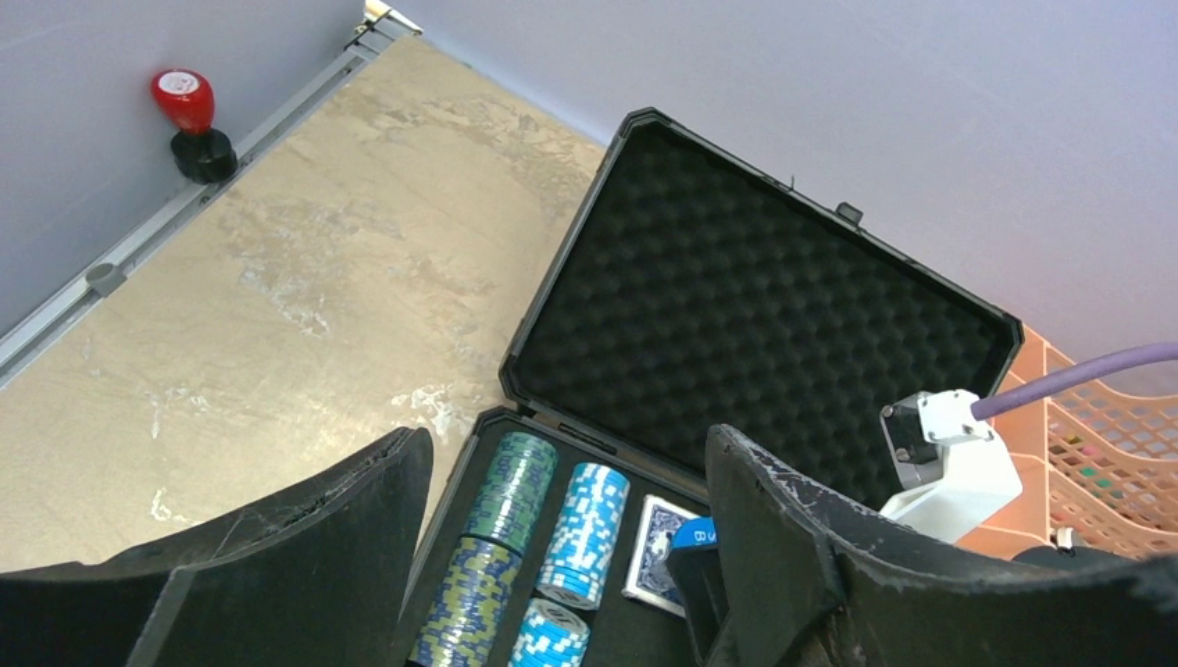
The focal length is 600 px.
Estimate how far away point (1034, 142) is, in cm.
50.8
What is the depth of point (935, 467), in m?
0.242
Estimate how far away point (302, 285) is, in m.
0.430
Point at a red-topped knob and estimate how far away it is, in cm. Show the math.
Position in the image: (182, 91)
Edge pixels: (182, 70), (182, 131)
Span in pixels = 131 − 70 = 61 px
True span ≈ 4.1 cm
Distance from the camera = focal length × true span / span in pixels = 600 × 4.1 / 61 = 40.3 cm
